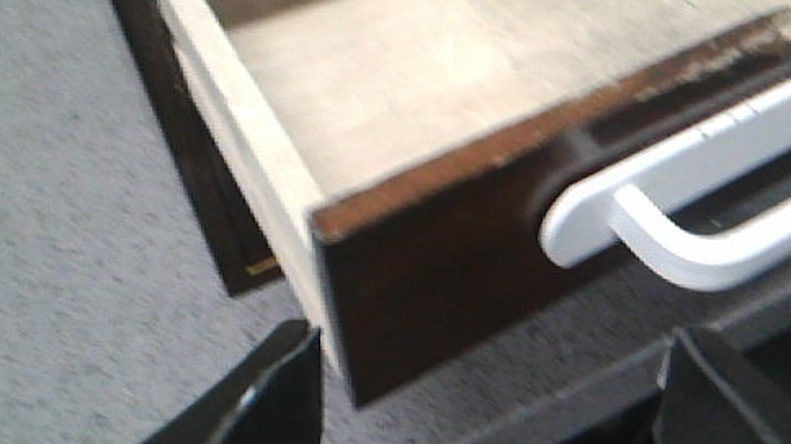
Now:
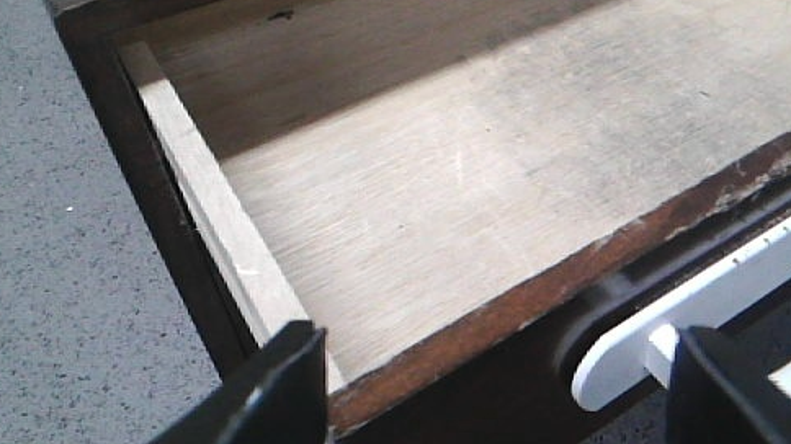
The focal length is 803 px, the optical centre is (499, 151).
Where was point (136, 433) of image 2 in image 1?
[128, 304]
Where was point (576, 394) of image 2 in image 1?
[547, 245]
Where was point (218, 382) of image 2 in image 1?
[209, 264]
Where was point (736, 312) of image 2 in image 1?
[702, 191]
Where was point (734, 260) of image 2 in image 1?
[703, 134]
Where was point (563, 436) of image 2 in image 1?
[530, 289]
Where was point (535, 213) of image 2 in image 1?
[518, 101]
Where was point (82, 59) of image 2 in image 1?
out of view
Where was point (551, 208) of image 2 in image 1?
[534, 98]
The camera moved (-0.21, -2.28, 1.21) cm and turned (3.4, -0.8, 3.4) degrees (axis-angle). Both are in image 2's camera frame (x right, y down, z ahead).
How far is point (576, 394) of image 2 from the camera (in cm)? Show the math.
Same point in image 1: (547, 245)
Lens distortion: small
Corrected for the turn = (547, 245) rotated by (-3.4, 0.8, -3.4) degrees = (566, 290)
Disparity in y = 290 - 394 = -104 px
Pixels from centre = 290 - 151 = 139 px
Depth = (focal length * move down - pixels from centre * move ahead) / disparity = (803 * (-2.28) - 139 * 1.21) / (-104) = (-1830.84 - 168.19) / (-104) = -1999.03 / (-104) = 19.2 cm
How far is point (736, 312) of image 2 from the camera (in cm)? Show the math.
Same point in image 1: (702, 191)
Lens distortion: small
Corrected for the turn = (702, 191) rotated by (-3.4, 0.8, -3.4) degrees = (718, 227)
Disparity in y = 227 - 312 = -85 px
Pixels from centre = 227 - 151 = 76 px
Depth = (focal length * move down - pixels from centre * move ahead) / disparity = (803 * (-2.28) - 76 * 1.21) / (-85) = (-1830.84 - 91.96) / (-85) = -1922.8 / (-85) = 22.6 cm
